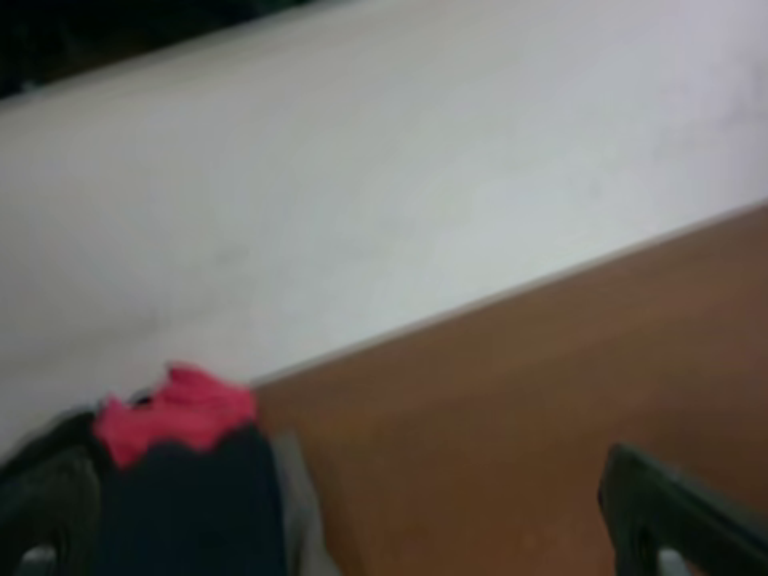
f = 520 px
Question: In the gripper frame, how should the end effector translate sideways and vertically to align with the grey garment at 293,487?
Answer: Left: 52 mm, down: 282 mm.

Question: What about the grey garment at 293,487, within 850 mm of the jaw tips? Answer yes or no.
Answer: Yes.

